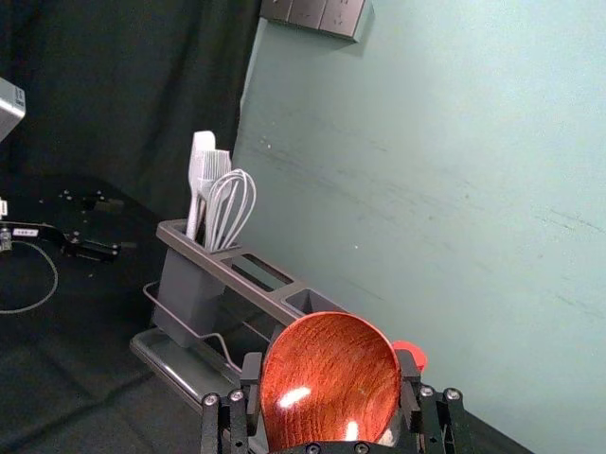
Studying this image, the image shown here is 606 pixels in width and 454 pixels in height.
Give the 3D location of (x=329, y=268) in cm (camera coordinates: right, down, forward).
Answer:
(6.7, 10.2, 94.2)

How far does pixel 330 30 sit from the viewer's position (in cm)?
81.1

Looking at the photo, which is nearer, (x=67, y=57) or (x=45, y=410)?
(x=45, y=410)

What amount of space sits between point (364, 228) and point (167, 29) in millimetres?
627

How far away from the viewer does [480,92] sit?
0.717 meters

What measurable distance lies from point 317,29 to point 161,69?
367 mm

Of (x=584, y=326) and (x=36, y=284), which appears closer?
(x=36, y=284)

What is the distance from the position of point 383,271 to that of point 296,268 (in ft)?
0.777

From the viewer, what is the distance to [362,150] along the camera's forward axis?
0.856 meters

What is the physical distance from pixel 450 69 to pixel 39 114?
83.3cm

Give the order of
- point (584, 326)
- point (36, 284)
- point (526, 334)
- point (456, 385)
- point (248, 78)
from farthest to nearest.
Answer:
1. point (248, 78)
2. point (456, 385)
3. point (526, 334)
4. point (584, 326)
5. point (36, 284)

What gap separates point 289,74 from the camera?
921 mm

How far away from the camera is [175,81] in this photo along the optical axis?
883 millimetres

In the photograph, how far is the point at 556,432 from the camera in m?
0.739

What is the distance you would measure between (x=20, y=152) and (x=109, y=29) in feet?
1.024

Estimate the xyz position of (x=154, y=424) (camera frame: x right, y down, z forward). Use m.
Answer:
(-0.142, 0.189, 0.355)

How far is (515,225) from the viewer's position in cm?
72.2

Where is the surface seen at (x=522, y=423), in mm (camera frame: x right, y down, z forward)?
(457, 407, 767)

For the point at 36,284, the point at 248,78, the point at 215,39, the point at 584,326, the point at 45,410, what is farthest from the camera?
the point at 248,78

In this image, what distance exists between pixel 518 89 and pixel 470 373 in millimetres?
588

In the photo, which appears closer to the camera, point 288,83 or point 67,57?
point 67,57

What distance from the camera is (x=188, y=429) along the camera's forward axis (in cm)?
36.1

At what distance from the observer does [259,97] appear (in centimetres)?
97.5
